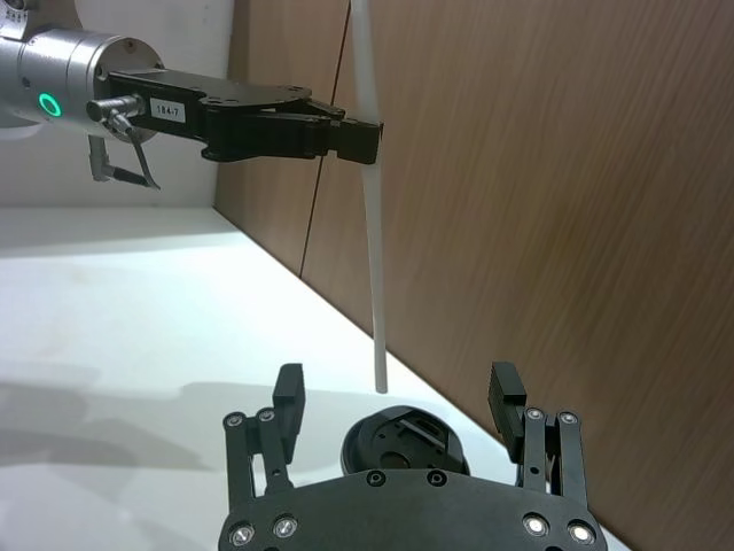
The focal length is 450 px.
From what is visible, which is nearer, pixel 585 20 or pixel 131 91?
pixel 131 91

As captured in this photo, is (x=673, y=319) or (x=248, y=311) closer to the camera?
(x=673, y=319)

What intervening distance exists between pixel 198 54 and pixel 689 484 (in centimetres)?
93.6

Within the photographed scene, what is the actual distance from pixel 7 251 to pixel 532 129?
27.71 inches

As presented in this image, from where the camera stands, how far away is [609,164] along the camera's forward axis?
38.1 cm

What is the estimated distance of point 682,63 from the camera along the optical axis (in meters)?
0.34

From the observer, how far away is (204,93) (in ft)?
0.70

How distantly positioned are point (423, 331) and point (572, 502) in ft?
1.49

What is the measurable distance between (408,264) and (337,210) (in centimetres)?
15.9

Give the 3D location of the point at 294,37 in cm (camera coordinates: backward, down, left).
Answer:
(-69.7, -37.1, 11.7)

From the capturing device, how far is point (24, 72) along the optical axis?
0.24 metres

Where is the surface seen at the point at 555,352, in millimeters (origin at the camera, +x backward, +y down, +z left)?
(-437, 75, -181)

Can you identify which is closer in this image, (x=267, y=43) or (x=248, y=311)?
(x=248, y=311)

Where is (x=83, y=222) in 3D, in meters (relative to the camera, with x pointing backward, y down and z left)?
(-0.753, -0.091, 0.482)

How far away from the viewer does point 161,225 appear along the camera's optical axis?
0.81 m

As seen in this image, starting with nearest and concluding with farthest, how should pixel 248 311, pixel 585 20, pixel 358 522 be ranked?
1. pixel 358 522
2. pixel 585 20
3. pixel 248 311

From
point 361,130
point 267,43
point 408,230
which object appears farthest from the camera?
point 267,43

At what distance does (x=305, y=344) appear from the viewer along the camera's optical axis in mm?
578

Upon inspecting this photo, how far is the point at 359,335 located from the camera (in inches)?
24.41

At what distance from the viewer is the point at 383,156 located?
0.59 m

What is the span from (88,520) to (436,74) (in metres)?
0.53

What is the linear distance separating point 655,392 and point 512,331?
0.454 feet

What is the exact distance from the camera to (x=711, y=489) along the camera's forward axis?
0.35 metres
